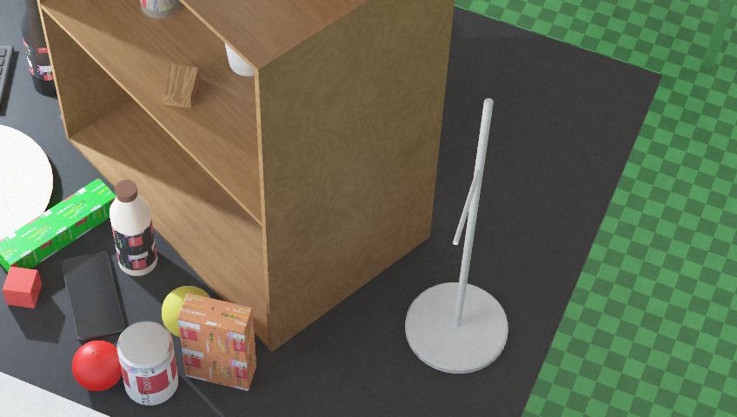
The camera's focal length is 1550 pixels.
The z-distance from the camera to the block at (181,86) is 7 feet.
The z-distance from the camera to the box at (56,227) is 7 feet.
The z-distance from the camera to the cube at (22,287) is 7 feet.
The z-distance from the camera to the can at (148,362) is 7 feet.
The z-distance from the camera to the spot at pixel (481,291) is 7 feet.
